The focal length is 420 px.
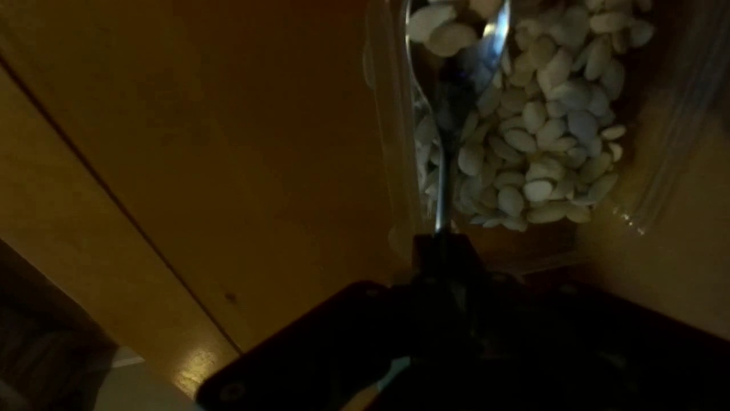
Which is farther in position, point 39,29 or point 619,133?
point 619,133

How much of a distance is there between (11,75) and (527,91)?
24.8 centimetres

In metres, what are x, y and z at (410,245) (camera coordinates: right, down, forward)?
(0.036, 0.032, 0.334)

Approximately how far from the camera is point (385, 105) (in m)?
0.241

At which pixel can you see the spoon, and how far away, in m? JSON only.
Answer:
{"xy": [449, 134], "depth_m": 0.147}

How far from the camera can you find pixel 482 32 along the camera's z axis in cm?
13.7

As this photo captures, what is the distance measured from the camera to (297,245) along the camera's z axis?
312mm

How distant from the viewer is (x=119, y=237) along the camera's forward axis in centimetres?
28.1

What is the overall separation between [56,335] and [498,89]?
7.436 ft

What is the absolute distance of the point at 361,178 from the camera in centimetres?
27.7

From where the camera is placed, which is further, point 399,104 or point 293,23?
point 399,104

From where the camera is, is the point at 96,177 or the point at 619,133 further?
the point at 96,177

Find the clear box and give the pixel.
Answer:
[396,145]

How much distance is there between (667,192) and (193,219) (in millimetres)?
283

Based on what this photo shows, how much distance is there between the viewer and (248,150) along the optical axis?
9.77 inches

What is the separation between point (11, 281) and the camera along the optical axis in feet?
5.439

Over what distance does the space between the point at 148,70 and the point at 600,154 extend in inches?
9.26

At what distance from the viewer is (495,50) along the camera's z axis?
0.452 ft

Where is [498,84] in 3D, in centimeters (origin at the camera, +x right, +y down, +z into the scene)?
(6.6, -6.0, 20.8)
